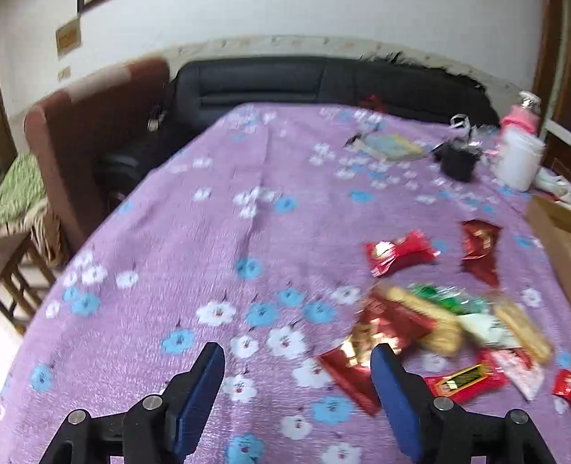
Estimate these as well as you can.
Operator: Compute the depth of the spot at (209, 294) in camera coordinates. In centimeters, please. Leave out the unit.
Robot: 20.2
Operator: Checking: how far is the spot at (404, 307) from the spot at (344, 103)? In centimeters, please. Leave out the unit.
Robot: 132.9
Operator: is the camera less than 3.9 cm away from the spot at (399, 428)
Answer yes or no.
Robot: no
